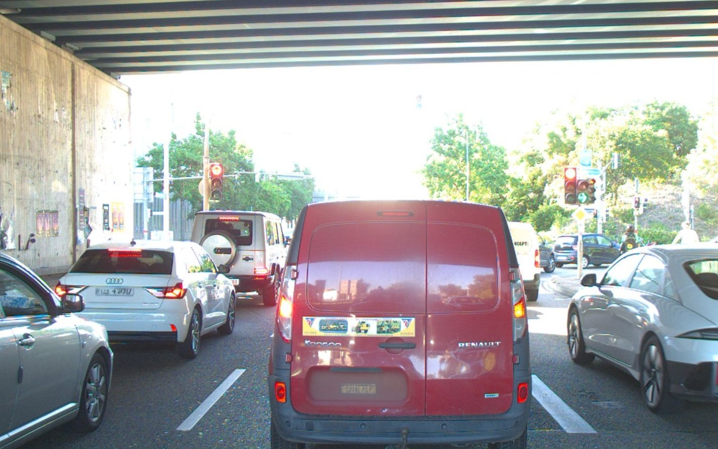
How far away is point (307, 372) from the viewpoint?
5.06 metres

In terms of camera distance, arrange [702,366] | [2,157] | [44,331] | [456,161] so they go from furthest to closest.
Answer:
[456,161]
[2,157]
[702,366]
[44,331]

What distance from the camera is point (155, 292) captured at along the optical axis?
9.82 metres

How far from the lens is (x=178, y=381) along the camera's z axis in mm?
8794

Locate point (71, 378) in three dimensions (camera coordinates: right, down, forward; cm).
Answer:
(-205, 105, 591)

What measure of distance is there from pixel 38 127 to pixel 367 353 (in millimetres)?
11828

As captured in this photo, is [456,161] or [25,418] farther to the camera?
[456,161]

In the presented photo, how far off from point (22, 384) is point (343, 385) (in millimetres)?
1913

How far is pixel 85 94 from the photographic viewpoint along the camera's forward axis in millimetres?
17371

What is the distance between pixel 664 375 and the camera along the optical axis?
7034 millimetres

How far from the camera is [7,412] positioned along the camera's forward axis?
489 cm

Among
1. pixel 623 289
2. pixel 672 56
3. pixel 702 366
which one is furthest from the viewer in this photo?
pixel 672 56

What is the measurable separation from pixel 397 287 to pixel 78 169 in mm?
13337

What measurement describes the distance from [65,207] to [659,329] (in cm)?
1234

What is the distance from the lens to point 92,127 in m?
17.7

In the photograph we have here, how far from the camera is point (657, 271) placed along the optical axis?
7934 mm

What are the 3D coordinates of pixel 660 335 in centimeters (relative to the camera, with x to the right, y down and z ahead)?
(275, 97, 726)

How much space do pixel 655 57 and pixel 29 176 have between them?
43.0ft

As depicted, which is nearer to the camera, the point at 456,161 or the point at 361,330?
the point at 361,330

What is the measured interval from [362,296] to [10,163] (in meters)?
10.6

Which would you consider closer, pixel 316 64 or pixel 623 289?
pixel 623 289

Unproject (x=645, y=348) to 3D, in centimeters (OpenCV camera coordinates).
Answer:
(275, 113, 764)

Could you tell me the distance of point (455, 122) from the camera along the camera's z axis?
74.8m
